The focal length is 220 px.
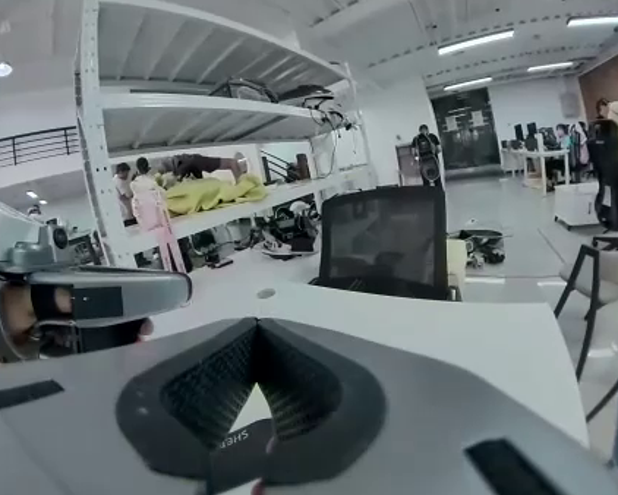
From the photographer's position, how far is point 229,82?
0.814m

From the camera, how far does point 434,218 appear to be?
74.0cm

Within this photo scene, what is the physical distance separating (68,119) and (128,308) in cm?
707.8

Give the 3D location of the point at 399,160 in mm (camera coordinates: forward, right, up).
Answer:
(4752, 2104, 1889)

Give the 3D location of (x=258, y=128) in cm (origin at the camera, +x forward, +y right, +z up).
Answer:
(120.7, -29.1, 73.7)

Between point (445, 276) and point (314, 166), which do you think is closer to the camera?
point (445, 276)

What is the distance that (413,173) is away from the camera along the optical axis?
468.0cm

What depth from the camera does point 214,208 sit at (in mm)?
788

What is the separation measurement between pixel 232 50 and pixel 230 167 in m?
0.837

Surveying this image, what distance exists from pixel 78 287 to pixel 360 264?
0.866m

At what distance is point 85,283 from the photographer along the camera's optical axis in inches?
3.31

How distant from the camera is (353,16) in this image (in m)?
1.702

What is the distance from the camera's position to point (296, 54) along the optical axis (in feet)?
3.520

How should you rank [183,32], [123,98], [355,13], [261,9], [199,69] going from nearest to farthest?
[123,98] < [183,32] < [199,69] < [261,9] < [355,13]

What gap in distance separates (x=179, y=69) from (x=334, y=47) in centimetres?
282.0

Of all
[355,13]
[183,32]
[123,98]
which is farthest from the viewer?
[355,13]

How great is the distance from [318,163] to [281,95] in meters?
0.907

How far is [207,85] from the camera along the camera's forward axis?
1.136 meters

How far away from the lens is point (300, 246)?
119.1 centimetres

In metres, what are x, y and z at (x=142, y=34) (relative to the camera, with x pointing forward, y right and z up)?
(0.477, -0.646, 0.880)

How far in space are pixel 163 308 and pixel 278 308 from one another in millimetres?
492

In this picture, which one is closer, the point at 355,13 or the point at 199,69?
the point at 199,69

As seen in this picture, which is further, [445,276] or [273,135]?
[273,135]
